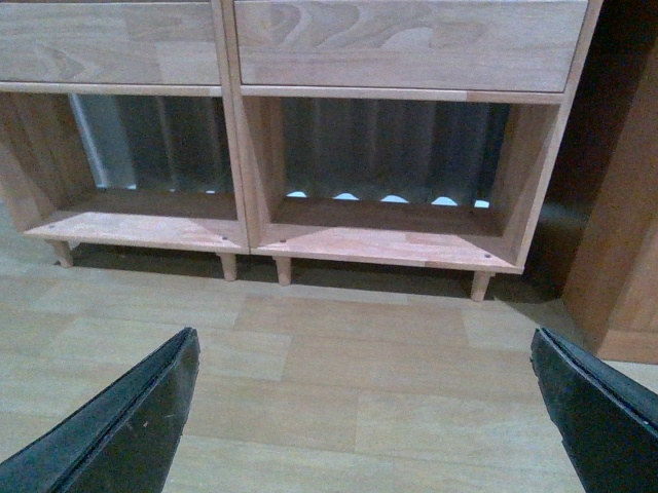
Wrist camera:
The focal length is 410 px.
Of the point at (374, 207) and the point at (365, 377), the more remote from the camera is the point at (374, 207).
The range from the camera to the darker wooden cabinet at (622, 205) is 0.741m.
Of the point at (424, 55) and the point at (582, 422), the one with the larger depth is the point at (424, 55).
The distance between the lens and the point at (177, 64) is 0.761m.
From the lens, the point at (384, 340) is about 0.843m away.
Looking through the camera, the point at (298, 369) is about 0.781m away.
